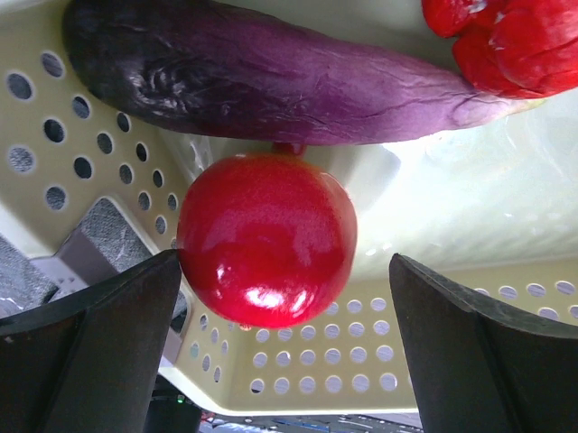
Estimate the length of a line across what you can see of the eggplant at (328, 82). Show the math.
Real size ~ 16.2 cm
Edges: (66, 50), (528, 107)
Size in pixels = sqrt((528 - 66)**2 + (107 - 50)**2) = 466 px
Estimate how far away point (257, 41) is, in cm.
10.5
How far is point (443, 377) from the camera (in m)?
0.097
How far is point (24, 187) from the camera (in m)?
0.099
